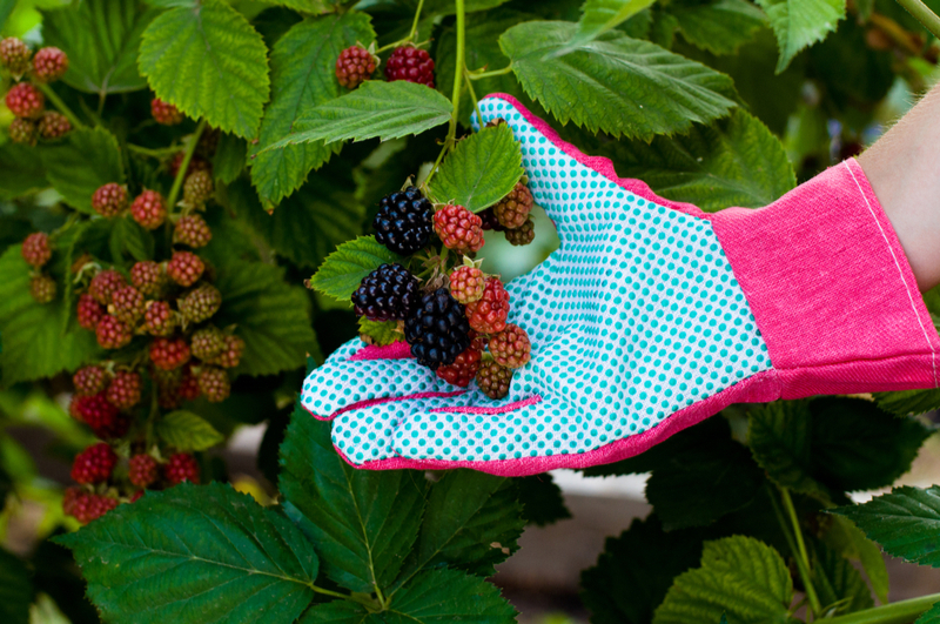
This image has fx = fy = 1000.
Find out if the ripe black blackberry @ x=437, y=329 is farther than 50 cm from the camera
no
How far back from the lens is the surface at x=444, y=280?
32 cm
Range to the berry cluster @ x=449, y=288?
32 cm
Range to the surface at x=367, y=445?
33 cm
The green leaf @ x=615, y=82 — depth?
36 cm
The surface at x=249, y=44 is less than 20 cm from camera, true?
no
